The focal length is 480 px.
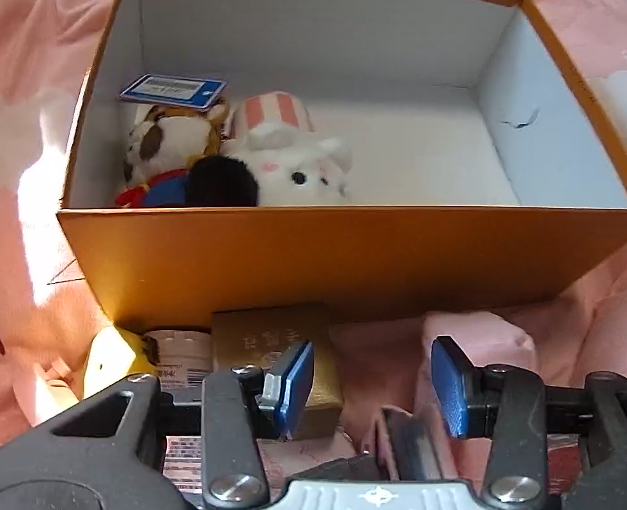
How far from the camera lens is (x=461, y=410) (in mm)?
98

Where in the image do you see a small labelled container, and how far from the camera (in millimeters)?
(177, 352), 241 millimeters

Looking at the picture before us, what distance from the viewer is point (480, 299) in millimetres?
272

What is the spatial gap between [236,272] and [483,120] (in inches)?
11.37

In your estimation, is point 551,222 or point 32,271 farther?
point 32,271

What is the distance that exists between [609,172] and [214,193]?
235 millimetres

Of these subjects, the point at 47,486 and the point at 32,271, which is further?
the point at 32,271

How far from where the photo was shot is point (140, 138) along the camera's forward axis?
248 millimetres

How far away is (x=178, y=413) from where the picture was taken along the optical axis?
0.313 feet

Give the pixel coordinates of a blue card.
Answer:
[174, 90]

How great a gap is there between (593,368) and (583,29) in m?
0.395

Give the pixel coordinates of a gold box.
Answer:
(273, 352)

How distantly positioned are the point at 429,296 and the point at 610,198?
0.134 m

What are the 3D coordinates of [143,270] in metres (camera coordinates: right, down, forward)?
(-0.072, 0.007, 0.192)

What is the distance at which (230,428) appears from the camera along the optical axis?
0.081 metres

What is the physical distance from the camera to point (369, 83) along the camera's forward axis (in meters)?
0.386

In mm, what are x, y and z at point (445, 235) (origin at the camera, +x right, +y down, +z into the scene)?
(56, -8, 199)

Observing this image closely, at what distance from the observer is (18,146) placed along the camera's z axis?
28.0 cm

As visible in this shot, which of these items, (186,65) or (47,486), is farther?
(186,65)

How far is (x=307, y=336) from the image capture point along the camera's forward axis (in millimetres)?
231
